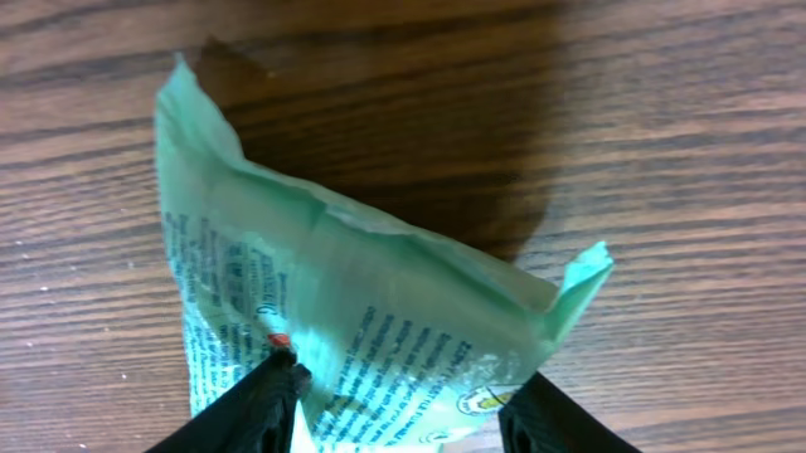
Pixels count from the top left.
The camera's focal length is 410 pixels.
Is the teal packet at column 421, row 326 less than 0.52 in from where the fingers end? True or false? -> false
